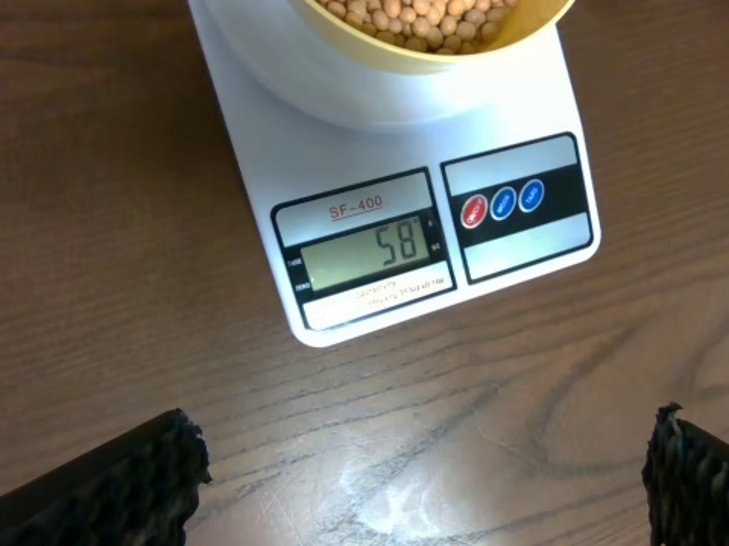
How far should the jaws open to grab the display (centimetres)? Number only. 1.8
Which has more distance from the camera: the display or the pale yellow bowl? display
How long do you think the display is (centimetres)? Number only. 5.1
